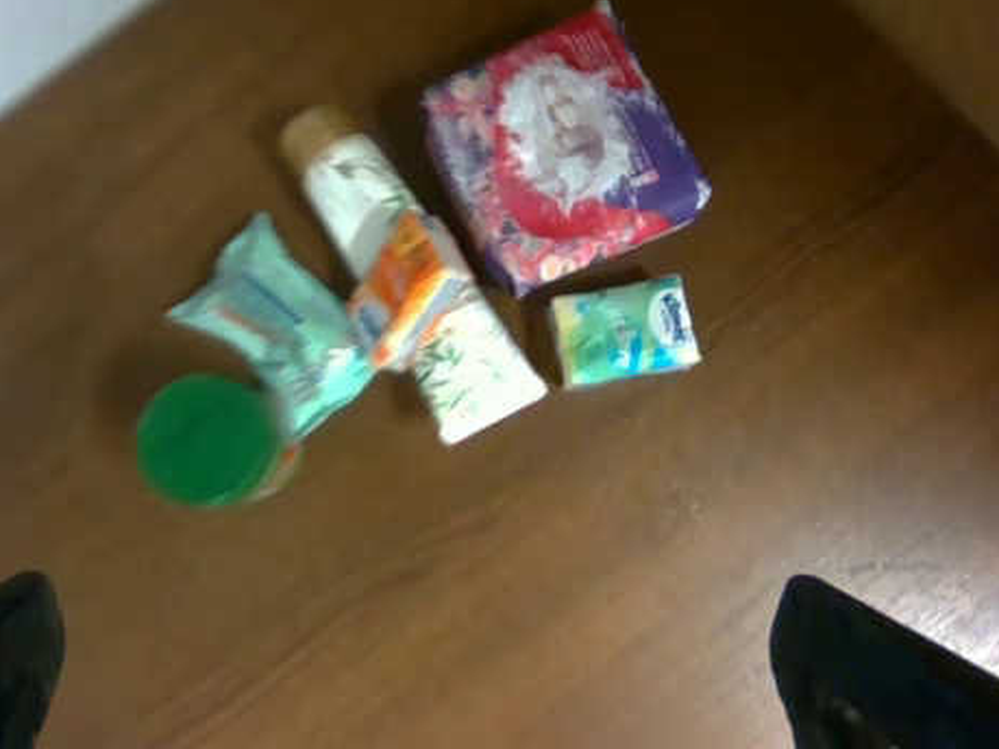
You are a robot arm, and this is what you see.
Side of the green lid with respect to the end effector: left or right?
left

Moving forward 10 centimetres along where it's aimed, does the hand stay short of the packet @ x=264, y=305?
yes

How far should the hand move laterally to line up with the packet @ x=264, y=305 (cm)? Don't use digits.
nine centimetres to the left

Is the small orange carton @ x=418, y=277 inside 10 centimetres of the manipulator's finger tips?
no

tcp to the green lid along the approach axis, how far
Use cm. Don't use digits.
twenty-three centimetres

